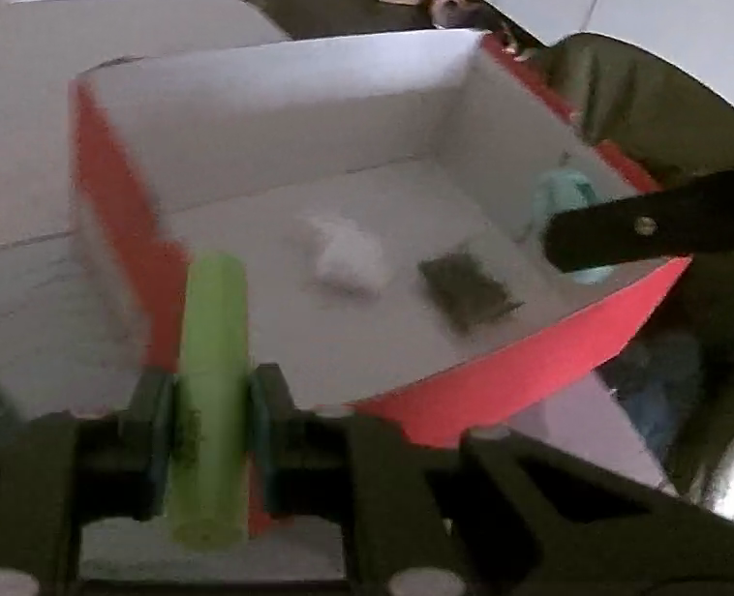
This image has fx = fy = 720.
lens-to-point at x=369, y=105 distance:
18 inches.
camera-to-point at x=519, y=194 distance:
18 inches.
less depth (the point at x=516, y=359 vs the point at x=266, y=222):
The point at x=516, y=359.
